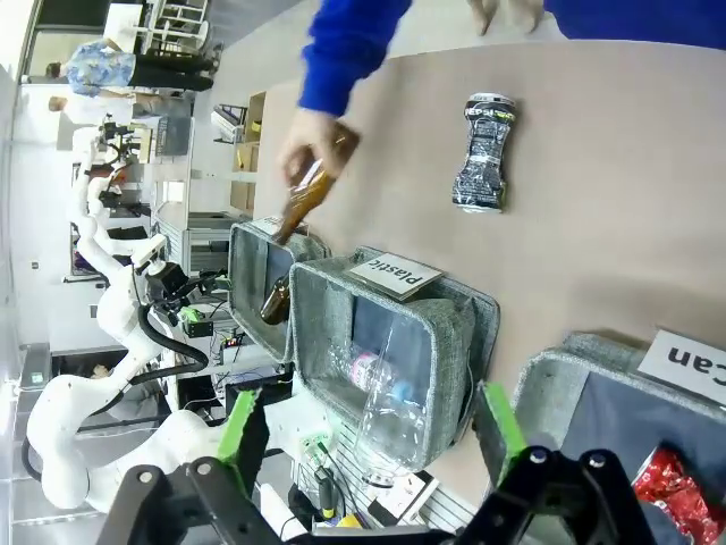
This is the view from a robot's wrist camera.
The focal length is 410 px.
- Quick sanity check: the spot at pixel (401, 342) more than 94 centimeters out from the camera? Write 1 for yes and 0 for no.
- 0
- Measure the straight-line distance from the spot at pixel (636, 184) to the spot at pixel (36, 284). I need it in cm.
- Straight line: 439.0 centimeters.
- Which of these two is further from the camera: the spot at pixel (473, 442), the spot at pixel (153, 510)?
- I think the spot at pixel (473, 442).
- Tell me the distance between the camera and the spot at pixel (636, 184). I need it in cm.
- Around 29.8 centimeters.
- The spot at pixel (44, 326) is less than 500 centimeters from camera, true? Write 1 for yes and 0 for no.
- 1
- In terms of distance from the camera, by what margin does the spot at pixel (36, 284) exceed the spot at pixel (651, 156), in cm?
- That's about 278.8 centimeters.
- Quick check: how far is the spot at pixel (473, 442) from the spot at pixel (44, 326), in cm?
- That's roughly 428.5 centimeters.
